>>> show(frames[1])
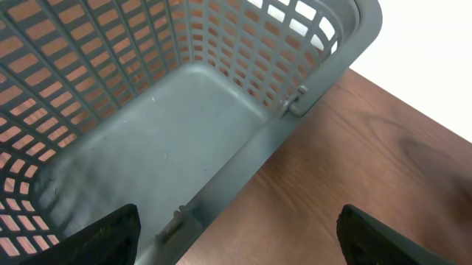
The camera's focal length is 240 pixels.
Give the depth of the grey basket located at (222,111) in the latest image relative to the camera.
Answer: 45 cm
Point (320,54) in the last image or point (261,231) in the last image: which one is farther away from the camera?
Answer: Point (261,231) in the last image
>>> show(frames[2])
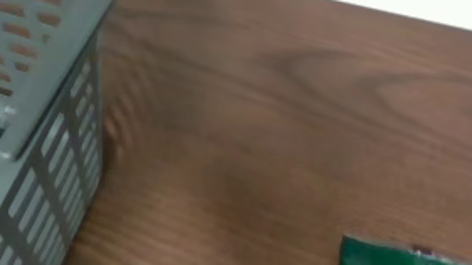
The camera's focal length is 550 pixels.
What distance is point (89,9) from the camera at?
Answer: 23 cm
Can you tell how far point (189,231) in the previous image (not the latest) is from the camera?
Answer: 13 cm
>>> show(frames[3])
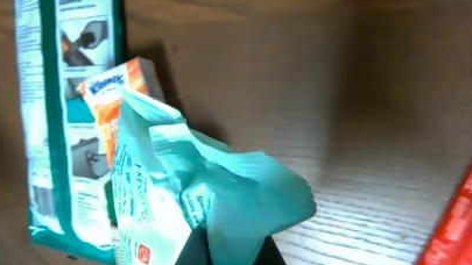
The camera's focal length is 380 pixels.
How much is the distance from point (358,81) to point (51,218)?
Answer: 30 cm
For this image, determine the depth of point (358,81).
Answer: 22 cm
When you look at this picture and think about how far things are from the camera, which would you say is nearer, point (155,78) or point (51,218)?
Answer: Point (155,78)
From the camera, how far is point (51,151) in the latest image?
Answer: 34 cm
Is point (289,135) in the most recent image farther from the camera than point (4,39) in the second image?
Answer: No
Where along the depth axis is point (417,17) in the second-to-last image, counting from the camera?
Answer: 62 cm
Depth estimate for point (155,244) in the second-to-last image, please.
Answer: 47 cm
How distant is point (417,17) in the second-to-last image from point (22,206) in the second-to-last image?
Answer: 49 cm
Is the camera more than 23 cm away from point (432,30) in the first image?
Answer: Yes
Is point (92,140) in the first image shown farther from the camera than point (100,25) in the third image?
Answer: Yes
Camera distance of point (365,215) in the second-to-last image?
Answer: 50 cm
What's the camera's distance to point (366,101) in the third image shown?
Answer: 22 cm
